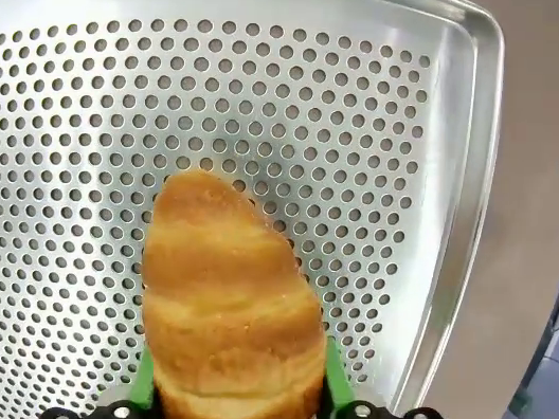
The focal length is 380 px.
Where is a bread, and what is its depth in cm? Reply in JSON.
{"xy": [234, 330], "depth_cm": 10.1}
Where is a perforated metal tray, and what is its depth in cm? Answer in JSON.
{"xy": [345, 106], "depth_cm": 12.6}
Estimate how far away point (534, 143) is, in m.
0.130
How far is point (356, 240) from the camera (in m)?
0.143
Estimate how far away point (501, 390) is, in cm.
17.7
